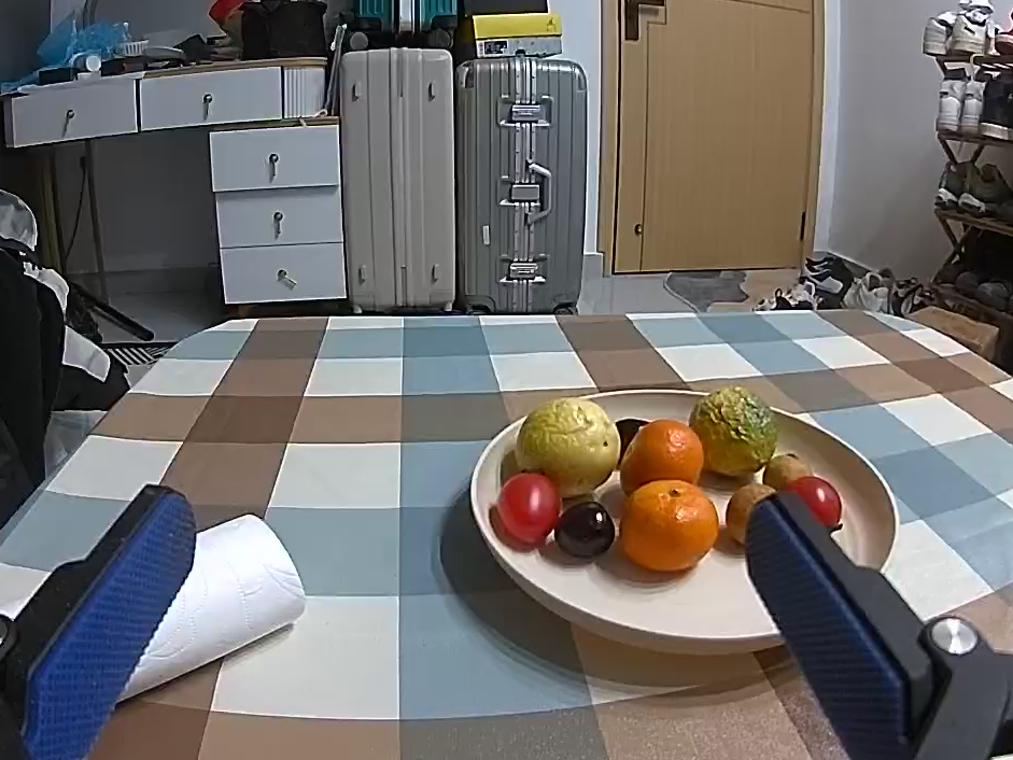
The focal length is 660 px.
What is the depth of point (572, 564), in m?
0.294
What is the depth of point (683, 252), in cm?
266.0
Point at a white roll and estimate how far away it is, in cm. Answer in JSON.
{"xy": [238, 592], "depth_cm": 22.7}
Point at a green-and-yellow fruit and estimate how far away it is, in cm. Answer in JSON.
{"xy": [567, 441], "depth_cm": 32.8}
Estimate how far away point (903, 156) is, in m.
2.146
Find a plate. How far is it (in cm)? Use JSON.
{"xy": [711, 607], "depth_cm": 25.8}
